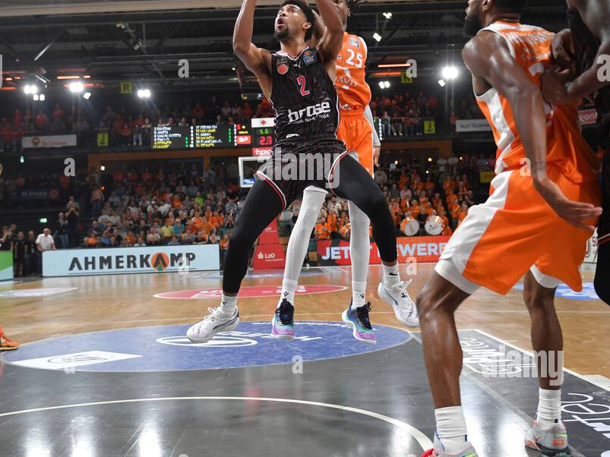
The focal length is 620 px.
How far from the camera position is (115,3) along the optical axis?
13.8 metres

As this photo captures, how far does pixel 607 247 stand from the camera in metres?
2.55

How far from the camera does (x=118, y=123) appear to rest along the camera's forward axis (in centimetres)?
2609

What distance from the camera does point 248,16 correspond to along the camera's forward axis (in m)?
3.67

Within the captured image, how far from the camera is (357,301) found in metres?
4.59

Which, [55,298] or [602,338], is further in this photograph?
[55,298]

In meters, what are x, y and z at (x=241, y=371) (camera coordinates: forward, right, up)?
(4.62, -0.46, -1.05)

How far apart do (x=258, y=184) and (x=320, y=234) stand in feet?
51.8

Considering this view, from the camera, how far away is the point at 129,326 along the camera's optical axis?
7.38m

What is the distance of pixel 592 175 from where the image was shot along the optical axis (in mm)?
2568

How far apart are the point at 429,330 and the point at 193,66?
22605mm

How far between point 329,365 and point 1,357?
307cm

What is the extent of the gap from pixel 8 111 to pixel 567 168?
29982mm

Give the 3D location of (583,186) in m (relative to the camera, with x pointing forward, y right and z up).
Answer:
(2.51, 1.12, 0.17)

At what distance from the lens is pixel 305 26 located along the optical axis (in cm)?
431

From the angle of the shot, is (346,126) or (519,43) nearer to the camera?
(519,43)

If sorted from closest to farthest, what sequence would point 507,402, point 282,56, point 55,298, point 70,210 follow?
point 507,402
point 282,56
point 55,298
point 70,210

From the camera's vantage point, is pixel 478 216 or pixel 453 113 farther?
pixel 453 113

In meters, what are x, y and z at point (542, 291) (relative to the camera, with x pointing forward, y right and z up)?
(2.83, 1.07, -0.28)

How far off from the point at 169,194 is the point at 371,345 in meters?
20.9

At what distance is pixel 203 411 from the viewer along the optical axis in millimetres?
3521

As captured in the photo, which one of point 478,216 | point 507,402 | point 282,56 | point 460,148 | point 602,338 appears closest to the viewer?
point 478,216

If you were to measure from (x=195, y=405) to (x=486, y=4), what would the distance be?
2642mm
